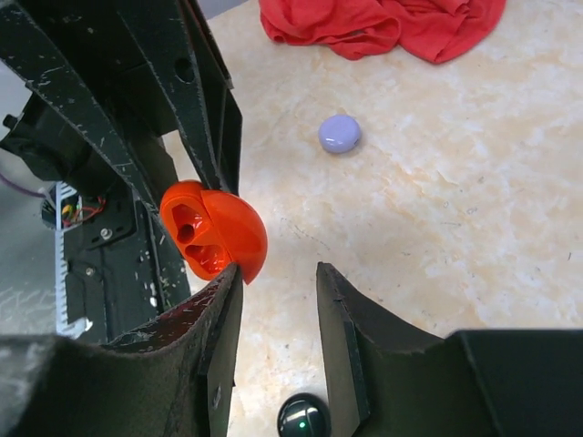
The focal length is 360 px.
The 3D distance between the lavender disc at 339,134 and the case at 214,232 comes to 30.2 cm.
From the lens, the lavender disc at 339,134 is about 41.6 cm away.
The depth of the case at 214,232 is 14.7 cm.
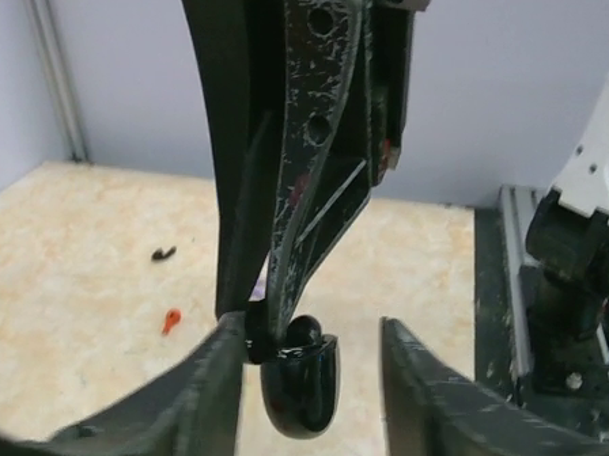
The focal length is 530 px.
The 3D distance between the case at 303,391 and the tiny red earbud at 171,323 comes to 40.4 cm.
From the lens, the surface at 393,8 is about 16.7 cm away.
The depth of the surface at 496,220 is 75.3 cm.
